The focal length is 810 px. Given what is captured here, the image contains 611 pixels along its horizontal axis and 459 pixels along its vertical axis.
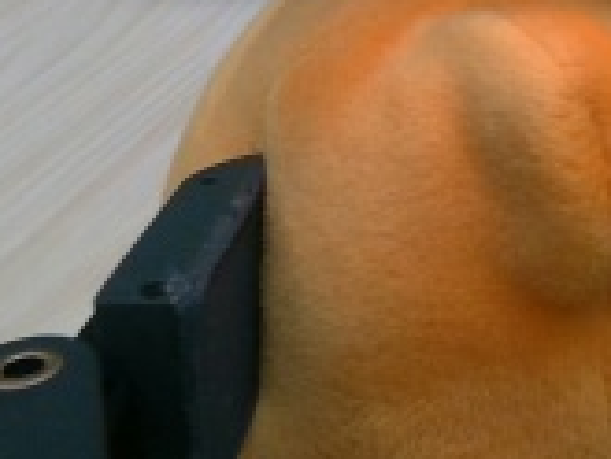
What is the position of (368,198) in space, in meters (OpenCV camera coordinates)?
(0.006, -0.003, 0.078)

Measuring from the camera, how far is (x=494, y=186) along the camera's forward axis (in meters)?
0.073

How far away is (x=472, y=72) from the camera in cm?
7.3

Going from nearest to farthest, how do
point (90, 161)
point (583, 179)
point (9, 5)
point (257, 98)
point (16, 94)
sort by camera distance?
point (583, 179)
point (257, 98)
point (90, 161)
point (16, 94)
point (9, 5)

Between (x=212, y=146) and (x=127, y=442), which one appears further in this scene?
(x=212, y=146)

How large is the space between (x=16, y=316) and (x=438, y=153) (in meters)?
0.184

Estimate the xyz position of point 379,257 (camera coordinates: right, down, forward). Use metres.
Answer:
(0.007, 0.003, 0.078)

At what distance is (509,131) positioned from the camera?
0.071 m

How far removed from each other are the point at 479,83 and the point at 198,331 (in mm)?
33

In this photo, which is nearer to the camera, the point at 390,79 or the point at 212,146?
the point at 390,79

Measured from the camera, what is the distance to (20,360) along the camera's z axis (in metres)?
0.069

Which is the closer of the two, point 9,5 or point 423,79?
point 423,79

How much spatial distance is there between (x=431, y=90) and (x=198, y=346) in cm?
3.2

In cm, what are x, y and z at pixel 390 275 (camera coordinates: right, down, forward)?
(0.8, 0.4, 7.7)

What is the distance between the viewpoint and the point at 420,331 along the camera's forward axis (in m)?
0.077

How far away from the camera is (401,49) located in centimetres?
7.9

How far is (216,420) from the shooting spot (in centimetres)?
7.4

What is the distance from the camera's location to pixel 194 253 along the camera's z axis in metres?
0.073

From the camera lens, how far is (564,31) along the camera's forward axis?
0.071m

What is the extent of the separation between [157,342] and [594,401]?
0.040m

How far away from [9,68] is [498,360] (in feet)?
0.946

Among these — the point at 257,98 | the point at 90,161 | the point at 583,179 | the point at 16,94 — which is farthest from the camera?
the point at 16,94
